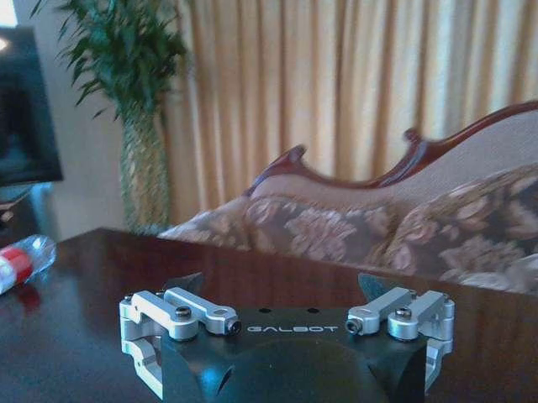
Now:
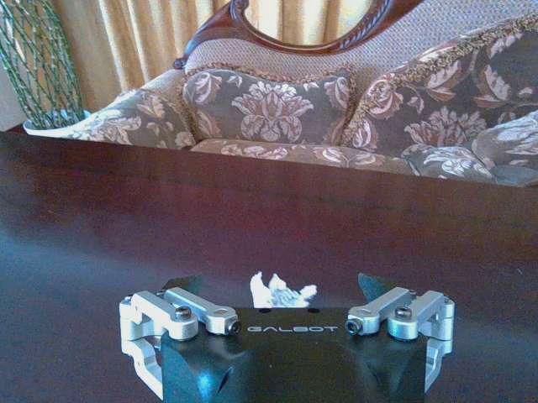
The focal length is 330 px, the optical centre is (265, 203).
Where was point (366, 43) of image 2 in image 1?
[403, 181]
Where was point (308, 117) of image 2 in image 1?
[351, 240]
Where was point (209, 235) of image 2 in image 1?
[228, 291]
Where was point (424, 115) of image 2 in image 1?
[458, 242]
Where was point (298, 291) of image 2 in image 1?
hidden
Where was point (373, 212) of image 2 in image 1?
[342, 287]
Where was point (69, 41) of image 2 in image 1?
[169, 175]
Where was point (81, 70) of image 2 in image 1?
[173, 196]
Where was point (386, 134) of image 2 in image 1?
[423, 258]
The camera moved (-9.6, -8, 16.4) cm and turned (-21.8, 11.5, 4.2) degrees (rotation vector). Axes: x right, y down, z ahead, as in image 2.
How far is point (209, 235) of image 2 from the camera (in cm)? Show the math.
Match in image 1: (228, 291)
Lens distortion: small
With the camera's turn undone = (228, 291) rotated by (21.8, -11.5, -4.2) degrees = (162, 169)
Disparity in y = 169 - 235 = -66 px
Pixels from centre = 169 - 203 = -34 px
Depth = (focal length · move down - pixels from centre · move ahead) / disparity = (330 · (-8) - (-34) · 16.4) / (-66) = (-2640 - (-557.6)) / (-66) = -2082.4 / (-66) = 31.6 cm
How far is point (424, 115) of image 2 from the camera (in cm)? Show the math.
Match in image 1: (458, 242)
Lens distortion: small
With the camera's turn undone = (458, 242) rotated by (21.8, -11.5, -4.2) degrees = (380, 105)
Disparity in x = 380 - 424 = -44 px
Pixels from centre = 380 - 265 = 115 px
Depth = (focal length · move right - pixels from centre · move ahead) / disparity = (330 · (-9.6) - 115 · 16.4) / (-44) = (-3168 - 1886) / (-44) = -5054 / (-44) = 114.9 cm
